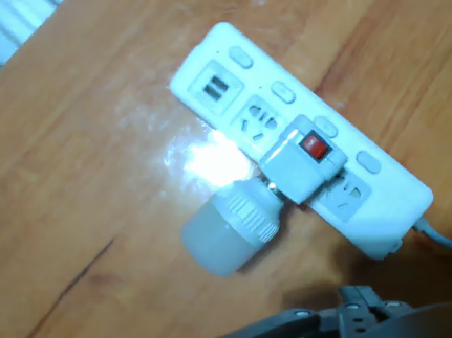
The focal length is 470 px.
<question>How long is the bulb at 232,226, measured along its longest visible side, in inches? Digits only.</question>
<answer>2.7</answer>
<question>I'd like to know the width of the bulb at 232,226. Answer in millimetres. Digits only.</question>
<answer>46</answer>
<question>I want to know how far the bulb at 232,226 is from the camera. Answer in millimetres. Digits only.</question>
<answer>298</answer>
